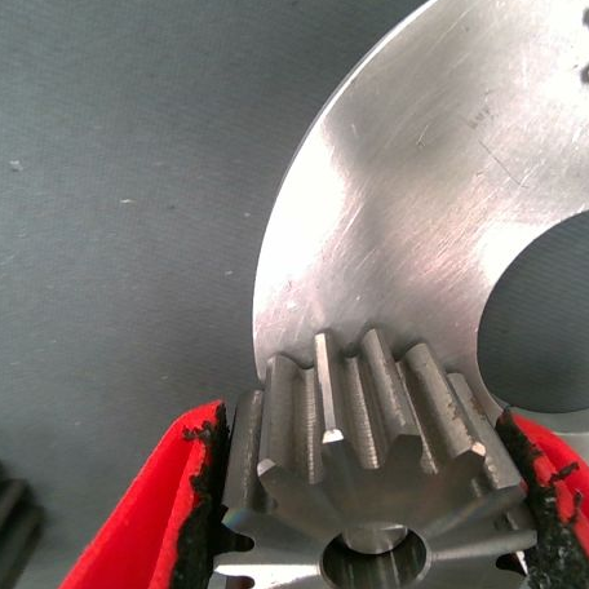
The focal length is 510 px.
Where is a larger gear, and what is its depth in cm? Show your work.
Position in the image: (375, 495)
Endpoints: (229, 470), (516, 470)
Apparent size = 516 - 229 = 287 px
Physical size ≈ 4.3 cm
Depth = focal length * physical size / apparent size = 510 * 4.3 / 287 = 7.6 cm
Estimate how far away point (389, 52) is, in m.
0.08
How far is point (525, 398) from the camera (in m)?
0.11
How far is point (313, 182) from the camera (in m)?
0.08
